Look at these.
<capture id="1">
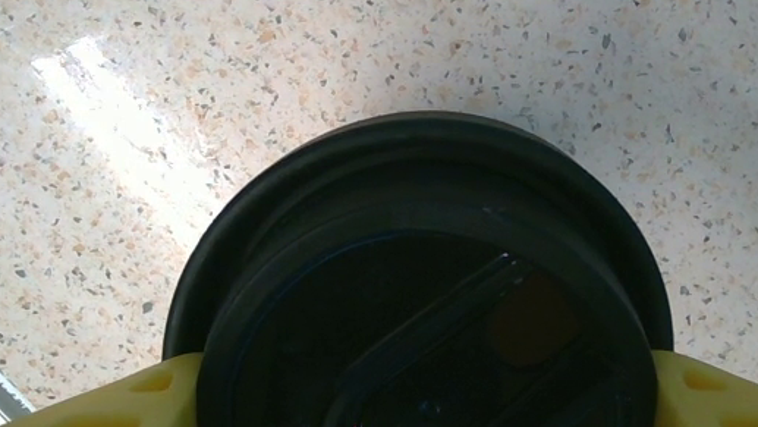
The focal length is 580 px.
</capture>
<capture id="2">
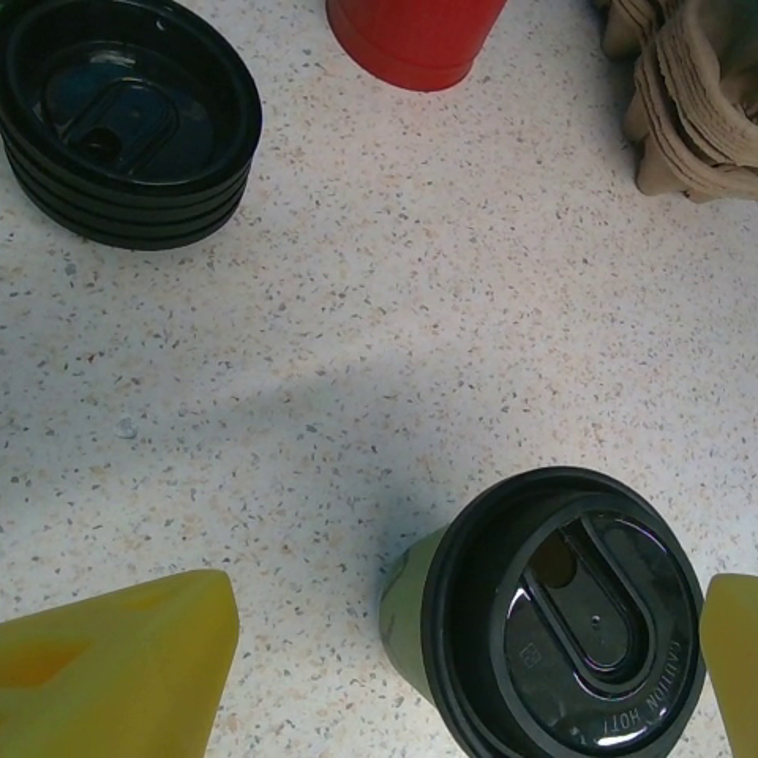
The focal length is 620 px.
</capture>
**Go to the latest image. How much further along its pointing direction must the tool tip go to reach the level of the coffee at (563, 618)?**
4.9 cm

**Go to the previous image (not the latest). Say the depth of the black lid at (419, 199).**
7.9 cm

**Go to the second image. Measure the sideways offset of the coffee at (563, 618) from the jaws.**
Right: 2.5 cm

